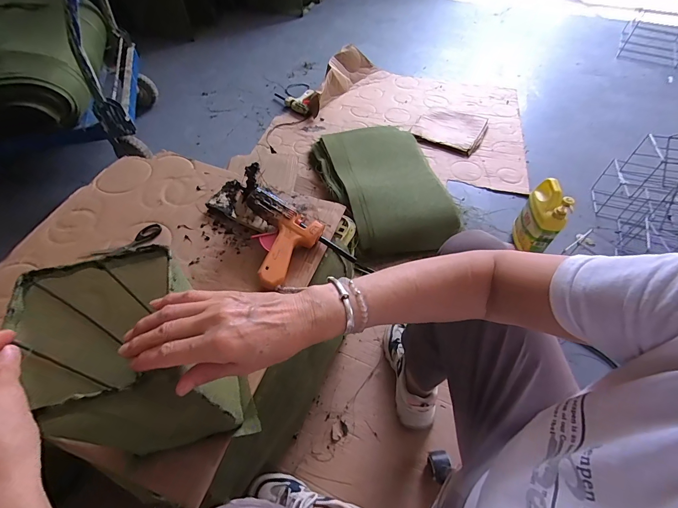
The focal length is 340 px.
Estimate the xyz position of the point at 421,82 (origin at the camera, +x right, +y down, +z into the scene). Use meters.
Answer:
(0.420, -0.870, 1.699)

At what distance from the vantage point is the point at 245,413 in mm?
482

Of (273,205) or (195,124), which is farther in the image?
(195,124)

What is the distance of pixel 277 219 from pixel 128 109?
94.2 centimetres

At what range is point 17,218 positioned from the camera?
1.24 meters

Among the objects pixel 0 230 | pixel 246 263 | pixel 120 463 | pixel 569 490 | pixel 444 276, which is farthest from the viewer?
pixel 0 230

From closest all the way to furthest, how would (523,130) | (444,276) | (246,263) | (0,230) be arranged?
(444,276)
(246,263)
(0,230)
(523,130)

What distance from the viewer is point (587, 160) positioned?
49.23 inches

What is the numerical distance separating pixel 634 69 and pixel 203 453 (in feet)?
8.41

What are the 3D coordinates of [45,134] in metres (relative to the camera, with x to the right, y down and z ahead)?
(-1.069, -0.433, 1.220)

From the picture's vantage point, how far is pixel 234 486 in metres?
0.53

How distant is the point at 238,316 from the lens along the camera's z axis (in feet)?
0.91

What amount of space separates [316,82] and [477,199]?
1.06 m

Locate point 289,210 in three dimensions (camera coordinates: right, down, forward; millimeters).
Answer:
(-94, -82, 639)

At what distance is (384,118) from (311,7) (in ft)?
4.69

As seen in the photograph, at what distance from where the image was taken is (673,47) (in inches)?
74.60

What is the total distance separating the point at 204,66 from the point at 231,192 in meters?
1.61

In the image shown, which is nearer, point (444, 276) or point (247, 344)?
point (247, 344)

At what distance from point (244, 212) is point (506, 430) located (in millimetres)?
562

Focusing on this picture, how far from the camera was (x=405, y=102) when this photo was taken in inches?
63.25

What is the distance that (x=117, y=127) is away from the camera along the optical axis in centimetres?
111.8

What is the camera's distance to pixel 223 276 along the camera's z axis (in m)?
0.62

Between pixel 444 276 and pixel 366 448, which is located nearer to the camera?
pixel 444 276
